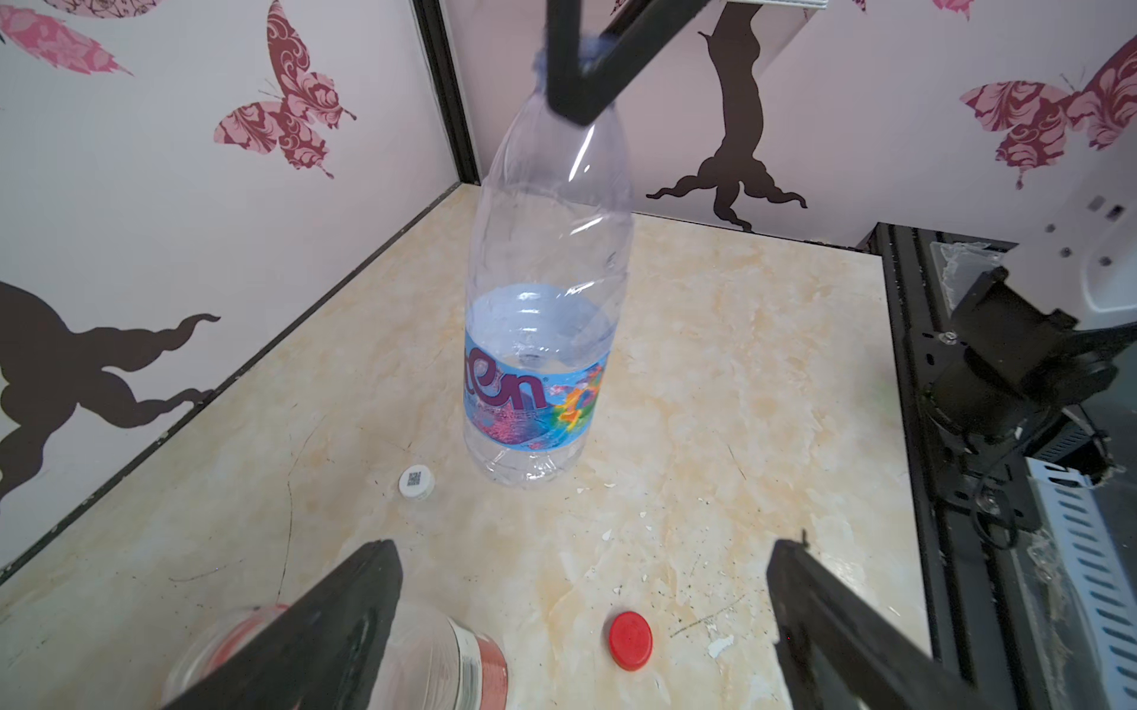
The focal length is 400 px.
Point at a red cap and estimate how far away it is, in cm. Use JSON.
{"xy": [629, 634], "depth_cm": 27.7}
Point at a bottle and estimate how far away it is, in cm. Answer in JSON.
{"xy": [444, 669], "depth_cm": 17.1}
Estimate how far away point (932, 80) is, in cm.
47.7
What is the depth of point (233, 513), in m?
0.367
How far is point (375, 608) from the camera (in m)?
0.088
